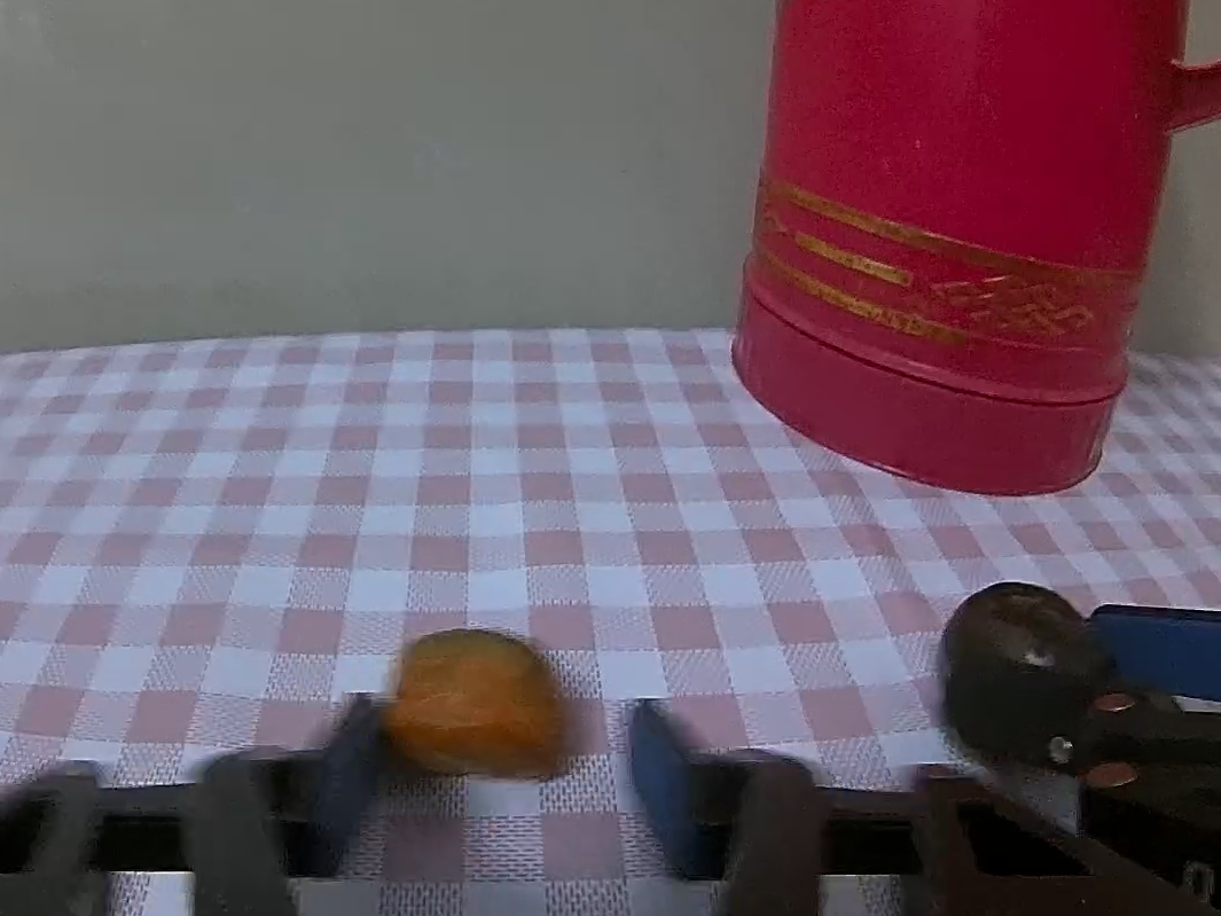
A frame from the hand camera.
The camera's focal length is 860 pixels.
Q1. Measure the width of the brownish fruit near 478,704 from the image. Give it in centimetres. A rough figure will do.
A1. 3

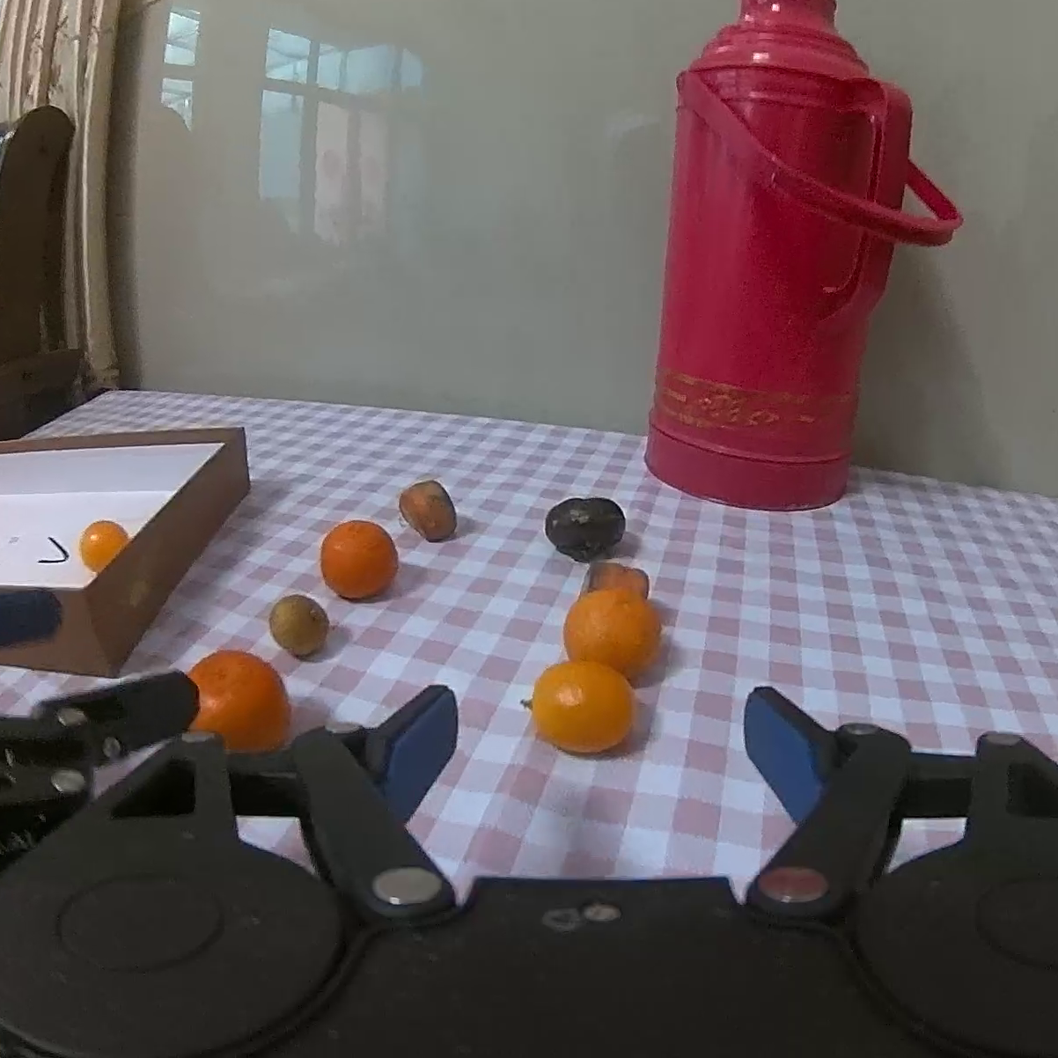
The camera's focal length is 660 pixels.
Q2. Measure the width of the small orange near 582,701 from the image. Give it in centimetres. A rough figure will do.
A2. 4

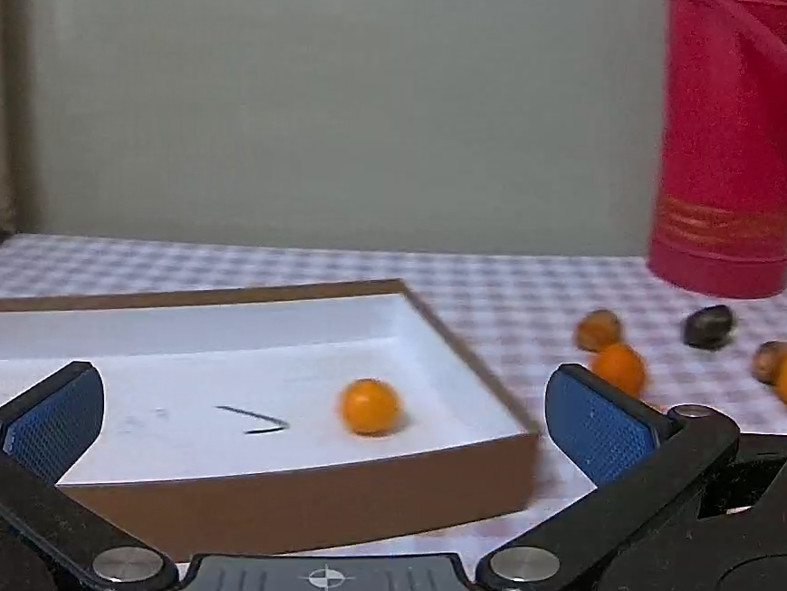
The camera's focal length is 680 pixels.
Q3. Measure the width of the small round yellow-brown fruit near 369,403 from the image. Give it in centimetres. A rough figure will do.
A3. 3

